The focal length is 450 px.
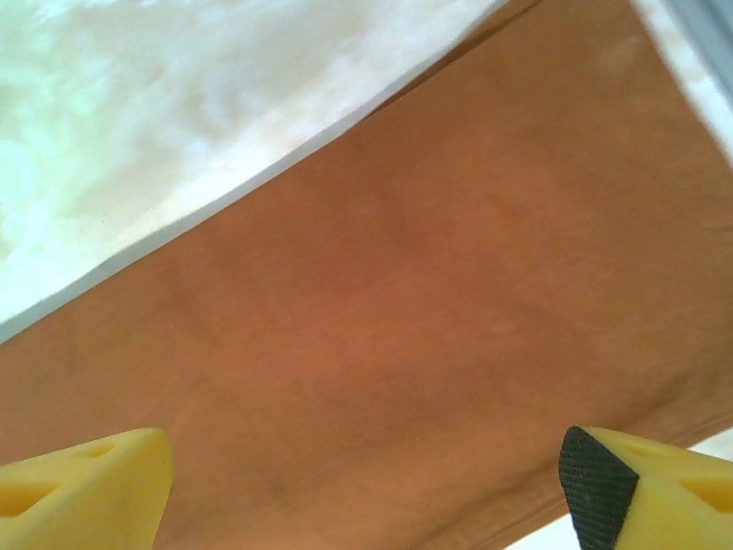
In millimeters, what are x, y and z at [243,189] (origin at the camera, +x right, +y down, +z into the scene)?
(-52, -38, 191)

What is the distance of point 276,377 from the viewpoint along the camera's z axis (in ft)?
0.649

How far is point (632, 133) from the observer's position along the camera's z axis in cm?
18.2

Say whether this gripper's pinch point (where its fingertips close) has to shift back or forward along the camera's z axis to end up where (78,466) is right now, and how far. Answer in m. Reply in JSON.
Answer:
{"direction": "back", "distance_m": 0.020}

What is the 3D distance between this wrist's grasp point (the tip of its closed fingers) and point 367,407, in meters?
0.106

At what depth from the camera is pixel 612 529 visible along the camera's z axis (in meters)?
0.077

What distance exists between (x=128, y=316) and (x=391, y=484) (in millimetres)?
138

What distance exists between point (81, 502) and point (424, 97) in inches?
6.79

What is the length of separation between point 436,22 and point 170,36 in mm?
110

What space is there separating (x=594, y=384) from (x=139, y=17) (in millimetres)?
247

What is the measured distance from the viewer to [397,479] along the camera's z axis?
0.656 ft

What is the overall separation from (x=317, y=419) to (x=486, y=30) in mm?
178

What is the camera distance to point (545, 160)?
0.606ft

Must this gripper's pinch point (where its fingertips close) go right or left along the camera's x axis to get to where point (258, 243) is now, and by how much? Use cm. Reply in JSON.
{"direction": "left", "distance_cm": 4.7}

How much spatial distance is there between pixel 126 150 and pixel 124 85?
27 millimetres

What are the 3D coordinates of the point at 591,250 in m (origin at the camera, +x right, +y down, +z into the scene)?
(0.094, -0.012, 0.187)

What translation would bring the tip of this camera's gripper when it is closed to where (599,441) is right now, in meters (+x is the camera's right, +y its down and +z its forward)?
(0.042, -0.006, -0.012)

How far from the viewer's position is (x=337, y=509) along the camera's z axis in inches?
7.97

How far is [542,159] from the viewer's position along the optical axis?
185mm

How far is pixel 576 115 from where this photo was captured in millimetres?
183

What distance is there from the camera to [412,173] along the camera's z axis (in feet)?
0.615

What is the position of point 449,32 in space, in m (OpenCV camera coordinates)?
(0.034, -0.100, 0.182)
